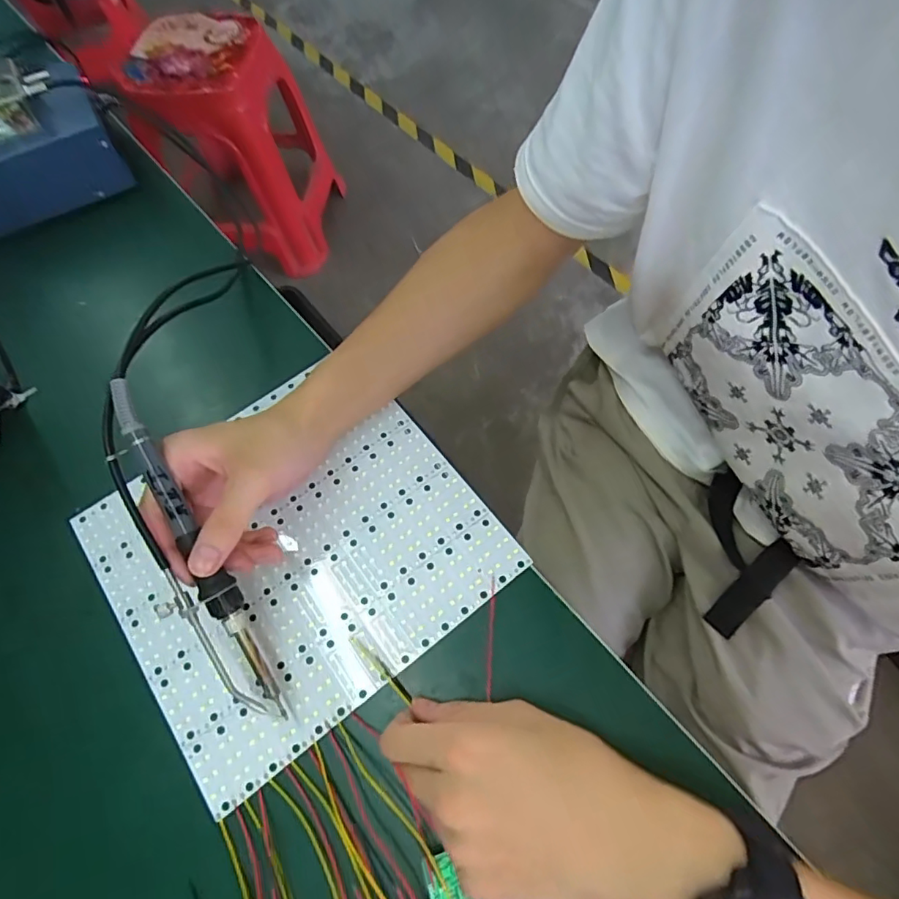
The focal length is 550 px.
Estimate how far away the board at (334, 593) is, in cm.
37.7
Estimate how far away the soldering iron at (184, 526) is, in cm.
31.0
